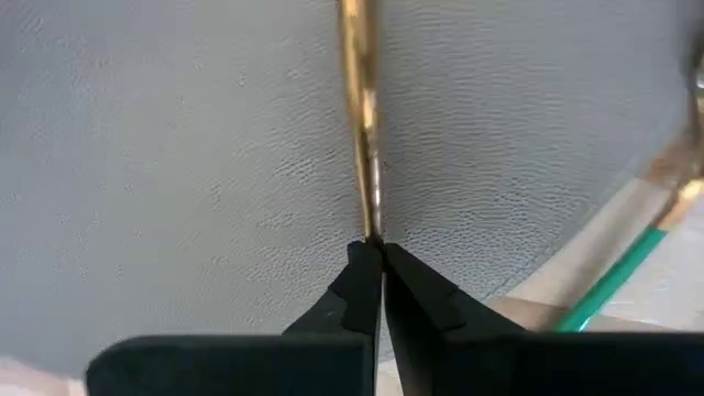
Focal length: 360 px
How far does the camera sit from the thin gold utensil at (360, 121)? Reply in plain English. -> 4.1in or so.
How far does the camera sit from the surface at (278, 188)? Reply in plain English. -> 4.6in or so.
How far does the camera sit from the surface at (331, 106)? Reply in plain English. -> 4.1in or so.
